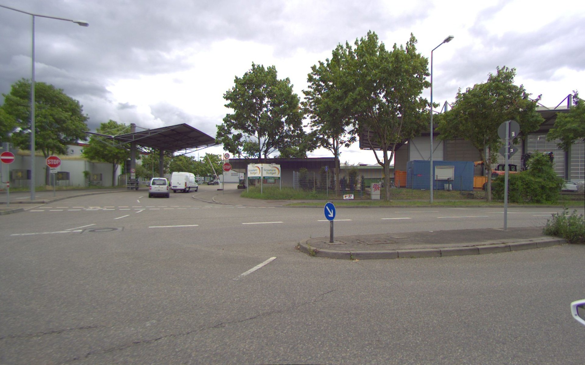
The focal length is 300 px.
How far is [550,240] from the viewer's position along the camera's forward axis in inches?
305

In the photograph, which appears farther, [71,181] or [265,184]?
[71,181]

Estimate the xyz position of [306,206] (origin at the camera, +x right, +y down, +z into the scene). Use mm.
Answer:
(748, 1280, 18699)

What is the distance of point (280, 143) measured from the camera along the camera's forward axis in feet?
105

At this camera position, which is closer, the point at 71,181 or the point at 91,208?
the point at 91,208

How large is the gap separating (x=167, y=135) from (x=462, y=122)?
37773 millimetres

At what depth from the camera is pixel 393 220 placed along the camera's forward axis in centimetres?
1159

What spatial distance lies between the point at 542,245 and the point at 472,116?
75.9ft

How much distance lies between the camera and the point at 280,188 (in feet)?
87.0

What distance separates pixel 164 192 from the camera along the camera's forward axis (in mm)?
28210

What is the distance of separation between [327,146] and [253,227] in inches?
797

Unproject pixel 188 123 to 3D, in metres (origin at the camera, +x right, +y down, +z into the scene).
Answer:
(-13.89, -7.70, 39.14)

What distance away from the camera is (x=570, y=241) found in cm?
784

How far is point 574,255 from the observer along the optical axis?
21.2ft

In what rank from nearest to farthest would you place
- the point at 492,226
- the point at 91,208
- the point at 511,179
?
the point at 492,226, the point at 91,208, the point at 511,179

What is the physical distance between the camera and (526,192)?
998 inches

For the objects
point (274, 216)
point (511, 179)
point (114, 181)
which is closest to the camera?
point (274, 216)

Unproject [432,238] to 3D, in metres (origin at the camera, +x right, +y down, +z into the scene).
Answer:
(3.32, 1.26, 7.24)

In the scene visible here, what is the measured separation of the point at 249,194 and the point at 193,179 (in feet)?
63.6

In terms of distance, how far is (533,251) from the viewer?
265 inches

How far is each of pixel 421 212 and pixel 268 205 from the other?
870cm

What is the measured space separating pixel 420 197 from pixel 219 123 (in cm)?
2082

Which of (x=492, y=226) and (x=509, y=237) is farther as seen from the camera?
(x=492, y=226)
